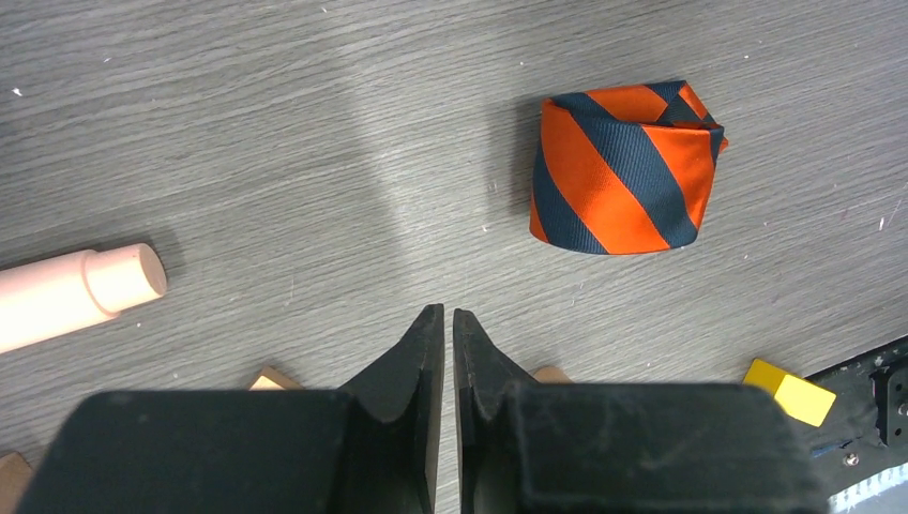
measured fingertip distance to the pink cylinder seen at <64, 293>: 15.5 cm
